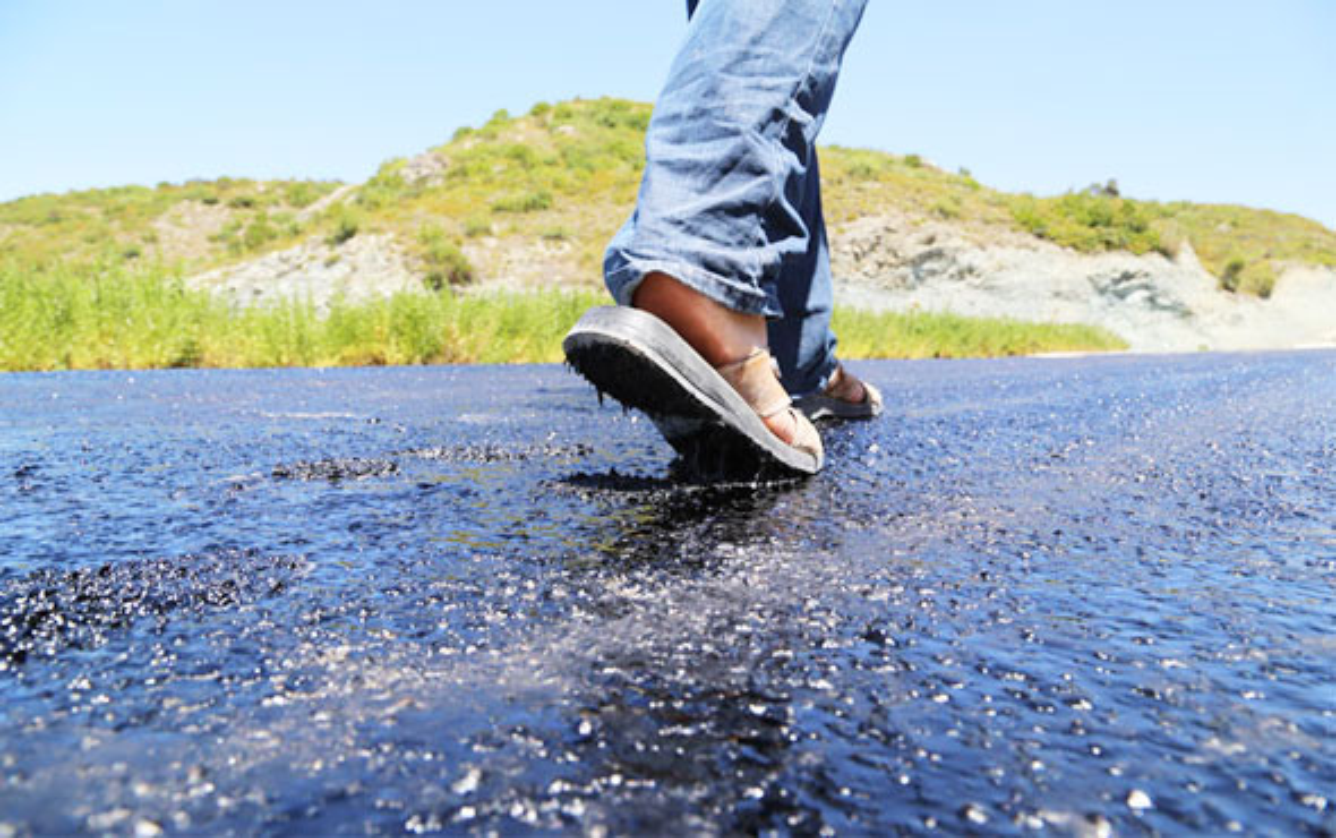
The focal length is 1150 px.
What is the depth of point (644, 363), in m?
0.983
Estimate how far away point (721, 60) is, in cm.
104.7
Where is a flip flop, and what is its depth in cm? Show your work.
Location: (691, 395)
Edges: (576, 325), (818, 469)
Size in the image = sqrt((818 - 576)**2 + (469 - 325)**2) = 282 px
True size ~ 25.0 cm
Distance from the camera = focal length * true size / size in the image = 1150 * 25.0 / 282 = 102.0 cm
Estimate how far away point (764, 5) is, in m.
1.049
